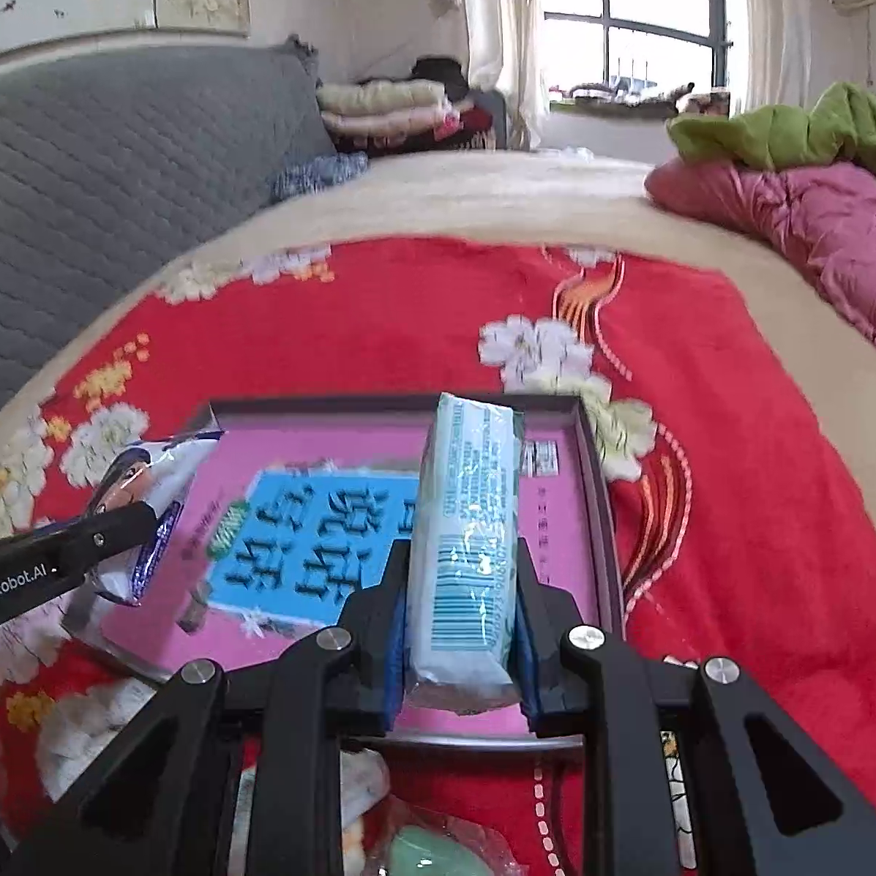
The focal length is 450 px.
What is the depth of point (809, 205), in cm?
53.8
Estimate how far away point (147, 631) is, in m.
0.198
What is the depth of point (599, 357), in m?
0.372
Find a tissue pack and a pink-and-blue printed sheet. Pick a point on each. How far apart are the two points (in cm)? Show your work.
Tissue pack: at (466, 533), depth ≈ 9.5 cm
Pink-and-blue printed sheet: at (313, 533), depth ≈ 25.8 cm
Difference in the image plane ≈ 9.8 cm
Depth difference = 25.8 - 9.5 = 16.3 cm
Distance = sqrt(difference in the image plane^2 + depth difference^2) = sqrt(9.8^2 + 16.3^2) = 19.0 cm
